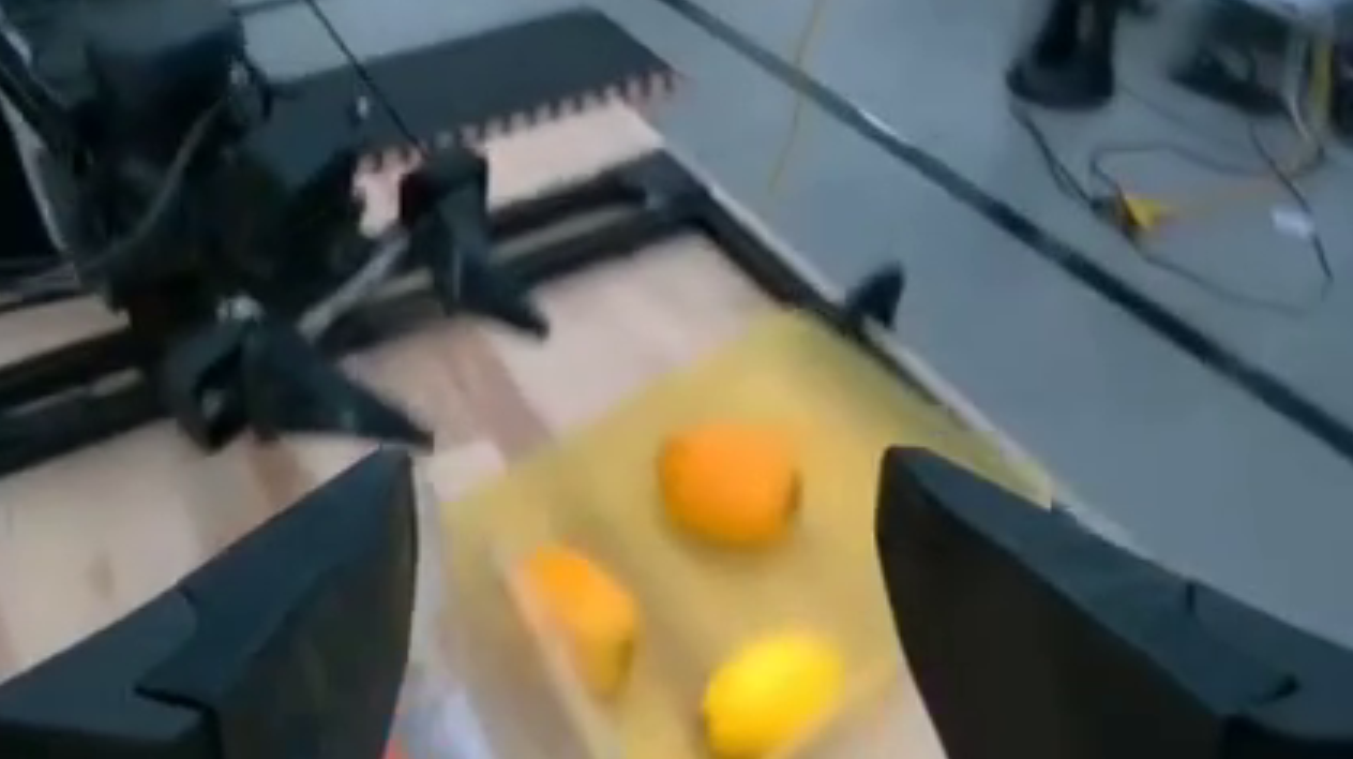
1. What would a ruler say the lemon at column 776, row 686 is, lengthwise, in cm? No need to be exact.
About 7 centimetres
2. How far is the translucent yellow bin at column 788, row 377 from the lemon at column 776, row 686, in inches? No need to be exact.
About 9 inches
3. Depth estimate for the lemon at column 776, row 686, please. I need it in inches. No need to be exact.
About 18 inches
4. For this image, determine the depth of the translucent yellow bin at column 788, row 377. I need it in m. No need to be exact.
About 0.65 metres
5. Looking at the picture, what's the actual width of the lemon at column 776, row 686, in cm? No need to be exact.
About 4 centimetres
